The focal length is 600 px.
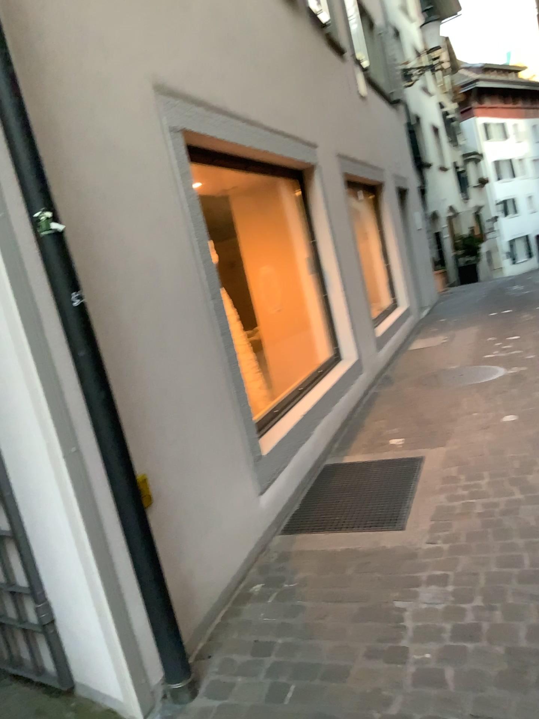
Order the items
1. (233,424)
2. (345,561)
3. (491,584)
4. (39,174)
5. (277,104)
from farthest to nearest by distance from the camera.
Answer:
(277,104)
(233,424)
(345,561)
(491,584)
(39,174)

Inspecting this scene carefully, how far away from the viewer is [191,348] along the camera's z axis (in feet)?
8.40

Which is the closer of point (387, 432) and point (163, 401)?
point (163, 401)

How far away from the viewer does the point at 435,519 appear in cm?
282

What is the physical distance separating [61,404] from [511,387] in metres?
3.67

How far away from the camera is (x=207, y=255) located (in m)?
2.85

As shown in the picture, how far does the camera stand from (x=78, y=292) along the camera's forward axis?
6.12ft

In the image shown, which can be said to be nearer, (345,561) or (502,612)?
(502,612)

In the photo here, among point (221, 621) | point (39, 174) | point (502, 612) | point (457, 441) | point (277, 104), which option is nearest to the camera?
point (39, 174)

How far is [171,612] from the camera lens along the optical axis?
2.02m

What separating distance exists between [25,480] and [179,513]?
571mm

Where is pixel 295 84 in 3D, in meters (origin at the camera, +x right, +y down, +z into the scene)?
(0.20, -2.04, 4.58)

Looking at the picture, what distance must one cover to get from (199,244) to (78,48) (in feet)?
3.04

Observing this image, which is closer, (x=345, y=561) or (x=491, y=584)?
(x=491, y=584)

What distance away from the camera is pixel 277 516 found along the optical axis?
10.2 ft

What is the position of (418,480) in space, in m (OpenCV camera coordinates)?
(0.83, 0.71, 3.31)

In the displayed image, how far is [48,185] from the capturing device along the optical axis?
6.33 ft

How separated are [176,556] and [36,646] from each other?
66 cm

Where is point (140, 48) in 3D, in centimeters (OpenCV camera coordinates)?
(-55, -130, 258)

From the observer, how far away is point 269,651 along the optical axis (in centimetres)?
213

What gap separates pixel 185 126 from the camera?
289 centimetres

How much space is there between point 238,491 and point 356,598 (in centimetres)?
72

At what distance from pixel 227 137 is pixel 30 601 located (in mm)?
2504
